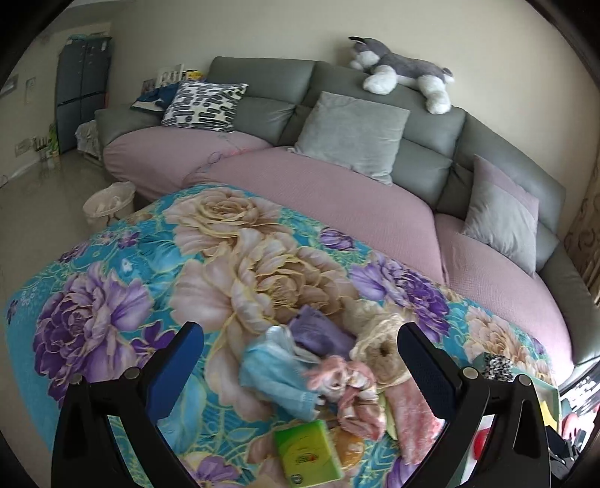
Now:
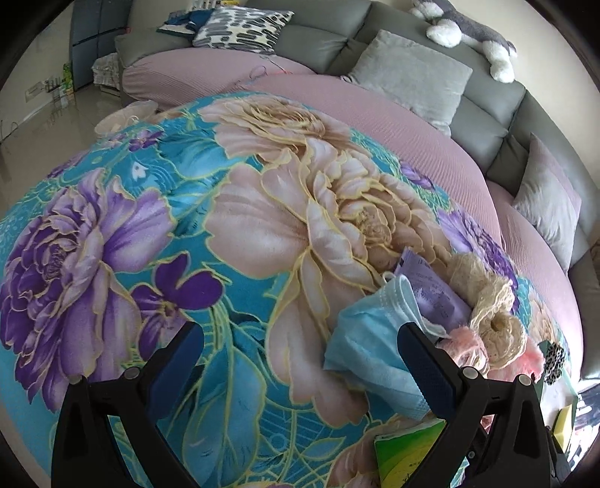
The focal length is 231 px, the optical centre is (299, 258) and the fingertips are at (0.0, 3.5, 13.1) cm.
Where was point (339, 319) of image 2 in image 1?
[243, 355]
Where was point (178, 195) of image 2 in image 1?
[153, 283]
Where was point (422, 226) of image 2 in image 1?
[330, 284]
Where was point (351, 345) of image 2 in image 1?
[247, 368]
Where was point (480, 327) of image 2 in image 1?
[368, 355]
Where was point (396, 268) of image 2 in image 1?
[291, 321]
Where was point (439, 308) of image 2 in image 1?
[325, 344]
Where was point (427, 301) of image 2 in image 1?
[313, 341]
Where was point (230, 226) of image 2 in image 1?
[184, 304]
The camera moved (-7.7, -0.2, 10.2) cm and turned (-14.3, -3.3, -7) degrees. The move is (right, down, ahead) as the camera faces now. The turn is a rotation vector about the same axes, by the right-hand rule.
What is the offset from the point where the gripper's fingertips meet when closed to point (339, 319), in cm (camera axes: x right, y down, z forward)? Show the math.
Same point in image 1: (243, 355)
Lens distortion: too large to triangulate
Depth by eye ≈ 13.8 cm
Right of the camera ≈ 2.5 cm
Down from the camera ≈ 3.8 cm
Offset = (right, down, depth) - fingertips = (2.5, 3.8, 13.8) - (0.0, 3.5, 13.1) = (2.5, 0.3, 0.7) cm
Would closing now pinch that exact spot? maybe
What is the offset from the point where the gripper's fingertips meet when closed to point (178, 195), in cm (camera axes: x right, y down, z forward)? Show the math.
Same point in image 1: (153, 283)
Lens distortion: too large to triangulate
Depth by eye ≈ 17.7 cm
Right of the camera ≈ -10.6 cm
Down from the camera ≈ -5.5 cm
Offset = (right, down, depth) - fingertips = (-10.6, -5.5, 17.7) - (0.0, 3.5, 13.1) = (-10.6, -9.0, 4.6) cm
Would closing now pinch that exact spot? no
